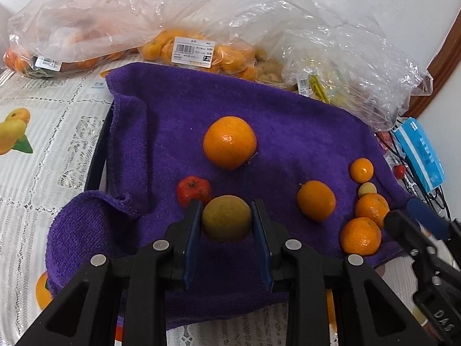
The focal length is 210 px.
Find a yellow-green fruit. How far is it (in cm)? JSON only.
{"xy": [226, 217], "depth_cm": 10.2}
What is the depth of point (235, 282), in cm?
12.1
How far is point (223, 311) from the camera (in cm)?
8.5
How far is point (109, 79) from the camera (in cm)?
15.3
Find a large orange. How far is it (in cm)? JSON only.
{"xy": [229, 147], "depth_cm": 15.4}
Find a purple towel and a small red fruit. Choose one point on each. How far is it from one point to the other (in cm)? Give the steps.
Purple towel: at (168, 126), depth ≈ 18.8 cm
Small red fruit: at (192, 190), depth ≈ 13.4 cm
Gap in the image plane ≈ 5.7 cm
Depth gap = 18.8 - 13.4 = 5.4 cm
Total distance = √(gap in the image plane² + depth gap²) = √(5.7² + 5.4²) = 7.9 cm
